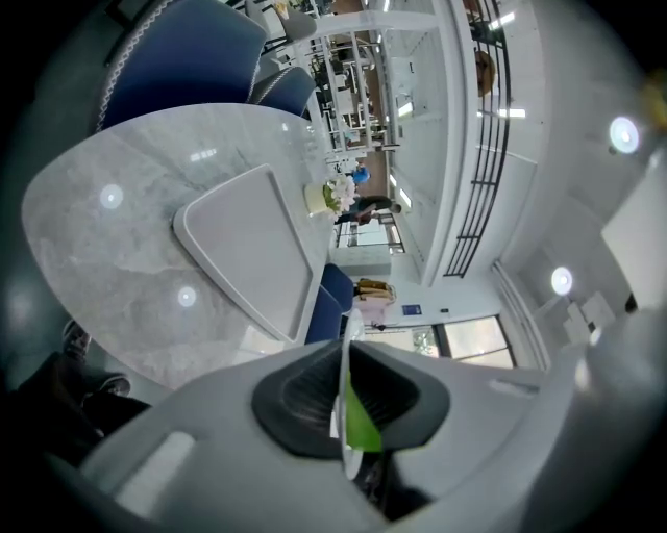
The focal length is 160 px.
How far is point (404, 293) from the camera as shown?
4305 millimetres

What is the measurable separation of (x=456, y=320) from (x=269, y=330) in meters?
4.882

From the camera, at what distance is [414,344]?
3.597 m

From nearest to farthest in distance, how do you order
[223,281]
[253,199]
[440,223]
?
1. [223,281]
2. [253,199]
3. [440,223]

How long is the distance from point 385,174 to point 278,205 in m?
6.312

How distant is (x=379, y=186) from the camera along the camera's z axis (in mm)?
5782

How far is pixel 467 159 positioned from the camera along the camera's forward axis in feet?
6.343

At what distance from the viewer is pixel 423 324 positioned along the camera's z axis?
3736 mm

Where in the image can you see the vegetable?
(362, 428)

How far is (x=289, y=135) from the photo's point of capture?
1.587 feet

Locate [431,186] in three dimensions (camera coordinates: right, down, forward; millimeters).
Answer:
(2080, -1778, 3045)

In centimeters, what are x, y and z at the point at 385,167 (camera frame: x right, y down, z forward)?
(169.5, -369.3, 522.1)

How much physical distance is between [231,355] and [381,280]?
468.3 cm

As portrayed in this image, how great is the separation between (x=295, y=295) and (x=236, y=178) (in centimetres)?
36.0

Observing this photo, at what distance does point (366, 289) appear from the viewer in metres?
3.921

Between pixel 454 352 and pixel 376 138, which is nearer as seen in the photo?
pixel 376 138

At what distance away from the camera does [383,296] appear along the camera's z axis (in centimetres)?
379.3

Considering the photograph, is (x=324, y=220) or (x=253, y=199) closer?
(x=253, y=199)
